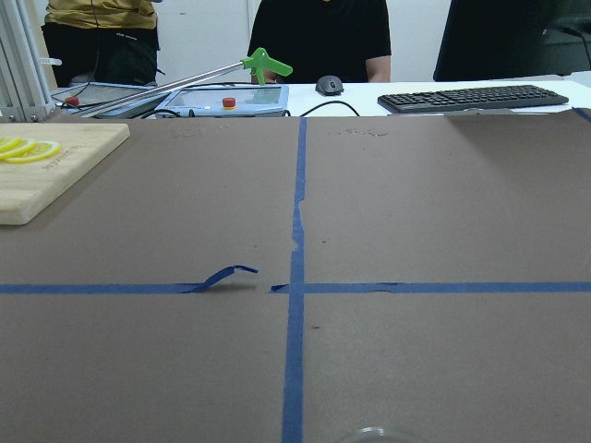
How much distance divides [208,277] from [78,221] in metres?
0.15

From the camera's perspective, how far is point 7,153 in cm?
45.2

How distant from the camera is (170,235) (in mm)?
355

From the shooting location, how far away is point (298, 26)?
1.46m

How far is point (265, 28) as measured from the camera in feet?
4.89

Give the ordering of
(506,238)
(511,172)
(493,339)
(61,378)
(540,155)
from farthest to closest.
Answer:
(540,155), (511,172), (506,238), (493,339), (61,378)

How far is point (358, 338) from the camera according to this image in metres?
0.25

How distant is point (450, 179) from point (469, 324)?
0.22 metres

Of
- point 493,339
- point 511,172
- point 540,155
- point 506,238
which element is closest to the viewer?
point 493,339

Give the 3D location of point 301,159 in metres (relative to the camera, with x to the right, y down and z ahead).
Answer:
(0.006, -0.071, 0.497)

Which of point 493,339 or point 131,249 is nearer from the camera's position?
point 493,339

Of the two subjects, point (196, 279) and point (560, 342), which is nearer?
point (560, 342)

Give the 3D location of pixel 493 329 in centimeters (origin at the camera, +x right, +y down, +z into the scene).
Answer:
(11.9, 6.6, 25.7)

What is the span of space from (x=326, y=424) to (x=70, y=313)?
17.8 cm

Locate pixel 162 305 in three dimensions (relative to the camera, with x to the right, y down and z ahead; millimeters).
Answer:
(-88, 56, 279)

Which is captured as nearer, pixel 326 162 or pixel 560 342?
pixel 560 342

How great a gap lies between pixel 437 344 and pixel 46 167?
0.41 metres

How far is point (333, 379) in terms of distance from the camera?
0.23 metres

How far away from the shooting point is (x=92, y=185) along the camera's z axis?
0.44 metres

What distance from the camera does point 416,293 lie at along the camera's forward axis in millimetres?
287

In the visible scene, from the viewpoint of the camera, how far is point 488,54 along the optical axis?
668 millimetres

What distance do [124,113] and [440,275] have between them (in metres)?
0.87

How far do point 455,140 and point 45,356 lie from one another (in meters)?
0.49
